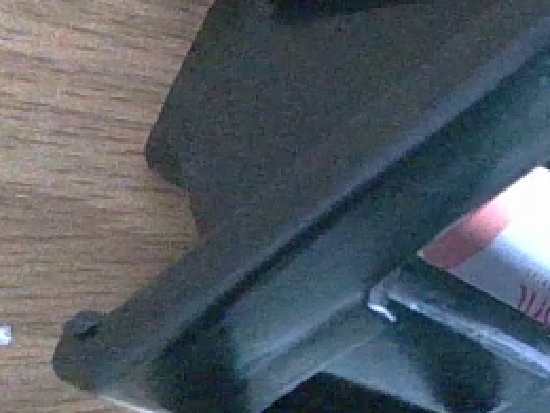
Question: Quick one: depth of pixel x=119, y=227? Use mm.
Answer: 104

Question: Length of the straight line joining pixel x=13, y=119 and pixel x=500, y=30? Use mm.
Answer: 61

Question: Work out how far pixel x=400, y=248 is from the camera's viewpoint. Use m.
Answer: 0.065

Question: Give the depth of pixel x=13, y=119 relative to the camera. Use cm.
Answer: 9.6

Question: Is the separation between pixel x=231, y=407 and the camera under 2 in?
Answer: nope

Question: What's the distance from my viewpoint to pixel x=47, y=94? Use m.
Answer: 0.098

